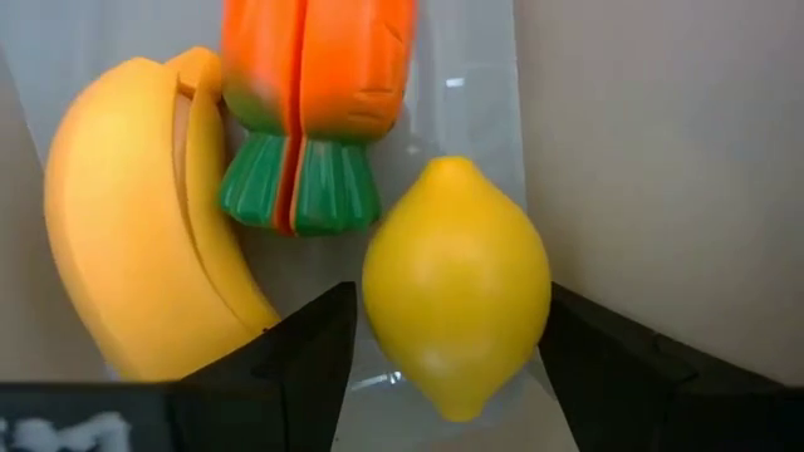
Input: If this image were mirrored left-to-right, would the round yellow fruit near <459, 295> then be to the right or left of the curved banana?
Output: left
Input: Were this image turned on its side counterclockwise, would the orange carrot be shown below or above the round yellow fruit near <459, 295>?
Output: below
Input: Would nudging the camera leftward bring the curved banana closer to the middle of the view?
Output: yes
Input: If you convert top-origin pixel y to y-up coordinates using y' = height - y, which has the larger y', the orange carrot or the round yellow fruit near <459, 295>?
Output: the orange carrot
